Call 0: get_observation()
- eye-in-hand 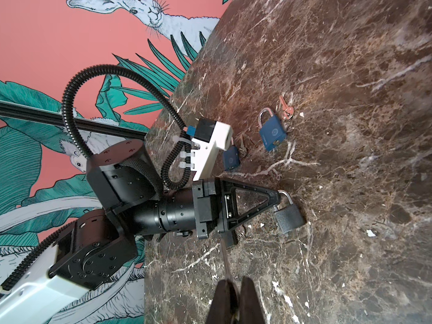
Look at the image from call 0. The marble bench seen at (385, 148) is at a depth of 18.9 centimetres.
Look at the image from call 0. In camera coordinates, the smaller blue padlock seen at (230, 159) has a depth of 37.7 centimetres.
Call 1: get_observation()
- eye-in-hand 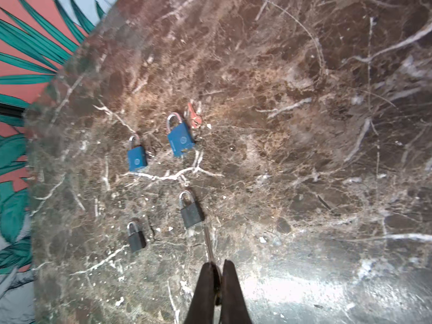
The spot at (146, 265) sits 31.4 centimetres from the camera.
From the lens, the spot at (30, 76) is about 56.8 centimetres away.
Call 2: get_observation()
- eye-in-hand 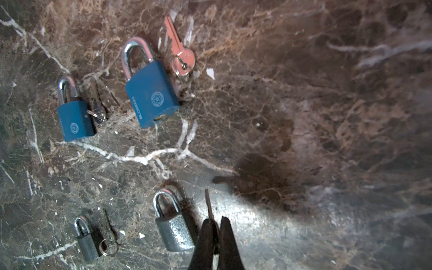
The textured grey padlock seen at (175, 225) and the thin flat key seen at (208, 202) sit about 3.4 centimetres from each other.
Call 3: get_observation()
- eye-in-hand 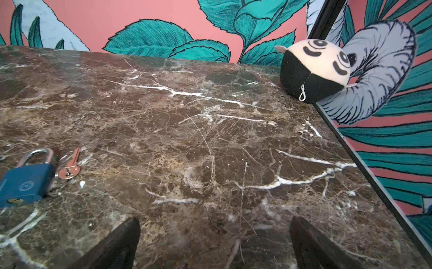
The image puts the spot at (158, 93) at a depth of 28.6 centimetres.
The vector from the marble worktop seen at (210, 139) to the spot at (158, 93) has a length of 14.2 centimetres.
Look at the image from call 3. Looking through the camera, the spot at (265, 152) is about 22.2 centimetres away.
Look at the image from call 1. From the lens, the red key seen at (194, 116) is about 27.5 centimetres away.
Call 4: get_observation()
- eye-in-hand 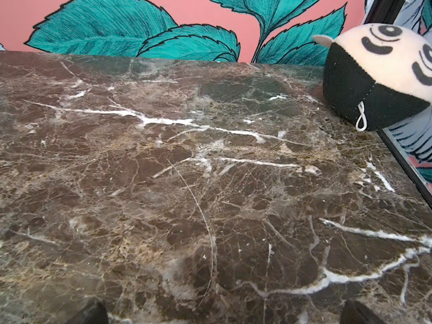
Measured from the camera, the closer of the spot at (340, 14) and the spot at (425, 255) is the spot at (425, 255).
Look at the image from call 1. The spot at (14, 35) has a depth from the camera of 45.5 centimetres.
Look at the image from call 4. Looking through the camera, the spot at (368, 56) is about 24.2 centimetres away.
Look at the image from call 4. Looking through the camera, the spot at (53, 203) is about 19.7 centimetres away.
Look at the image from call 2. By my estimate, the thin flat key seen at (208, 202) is 12.2 centimetres from the camera.
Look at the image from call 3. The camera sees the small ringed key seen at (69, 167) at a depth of 17.7 centimetres.
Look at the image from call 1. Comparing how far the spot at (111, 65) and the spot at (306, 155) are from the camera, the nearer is the spot at (306, 155).
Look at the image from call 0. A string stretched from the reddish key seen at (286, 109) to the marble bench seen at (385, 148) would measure 13.8 centimetres.
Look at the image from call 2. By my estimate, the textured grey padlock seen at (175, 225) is 12.5 centimetres from the camera.
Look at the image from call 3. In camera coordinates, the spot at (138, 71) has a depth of 32.8 centimetres.
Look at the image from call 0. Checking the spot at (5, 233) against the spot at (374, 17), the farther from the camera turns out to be the spot at (5, 233).
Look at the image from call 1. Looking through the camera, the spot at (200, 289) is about 7.0 centimetres away.
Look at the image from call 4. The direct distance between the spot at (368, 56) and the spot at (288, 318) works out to 24.3 centimetres.
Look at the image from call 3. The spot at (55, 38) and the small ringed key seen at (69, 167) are 40.9 centimetres apart.
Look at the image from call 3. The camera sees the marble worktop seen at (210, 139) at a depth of 22.7 centimetres.
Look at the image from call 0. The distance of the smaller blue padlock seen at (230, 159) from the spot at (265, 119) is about 9.3 centimetres.
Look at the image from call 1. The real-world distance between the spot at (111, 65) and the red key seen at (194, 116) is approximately 25.7 centimetres.
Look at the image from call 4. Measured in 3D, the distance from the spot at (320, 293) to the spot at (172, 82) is 28.8 centimetres.
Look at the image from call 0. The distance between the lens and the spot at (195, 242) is 47.5 centimetres.
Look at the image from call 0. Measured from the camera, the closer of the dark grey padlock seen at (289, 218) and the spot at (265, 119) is the dark grey padlock seen at (289, 218).
